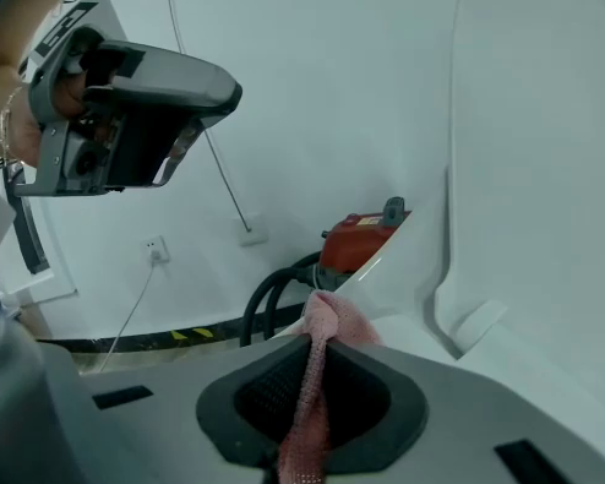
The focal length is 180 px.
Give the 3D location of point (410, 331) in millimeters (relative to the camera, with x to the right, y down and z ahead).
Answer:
(74, 62, 108)

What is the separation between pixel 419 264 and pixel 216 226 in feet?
1.91

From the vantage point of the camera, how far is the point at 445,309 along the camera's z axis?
107 millimetres

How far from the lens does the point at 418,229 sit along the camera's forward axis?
138 mm

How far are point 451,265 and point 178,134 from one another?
0.23 metres

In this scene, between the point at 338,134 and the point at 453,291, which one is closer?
the point at 453,291

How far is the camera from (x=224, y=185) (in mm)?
550

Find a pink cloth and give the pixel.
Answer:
(306, 428)

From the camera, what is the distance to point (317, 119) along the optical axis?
549 millimetres

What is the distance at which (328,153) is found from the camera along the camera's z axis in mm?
587

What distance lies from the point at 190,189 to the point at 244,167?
0.18 meters

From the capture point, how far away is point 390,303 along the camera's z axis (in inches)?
5.28

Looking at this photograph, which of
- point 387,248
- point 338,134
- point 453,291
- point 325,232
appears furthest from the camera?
point 338,134

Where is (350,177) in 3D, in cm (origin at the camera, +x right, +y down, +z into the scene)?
(16.9, -23.1, 62.2)

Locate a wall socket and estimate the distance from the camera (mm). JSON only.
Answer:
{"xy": [154, 251], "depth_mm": 545}

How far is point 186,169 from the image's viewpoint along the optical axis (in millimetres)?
513

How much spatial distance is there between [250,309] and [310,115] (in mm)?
664

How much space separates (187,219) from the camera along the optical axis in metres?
0.55

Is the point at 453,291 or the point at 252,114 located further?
the point at 252,114
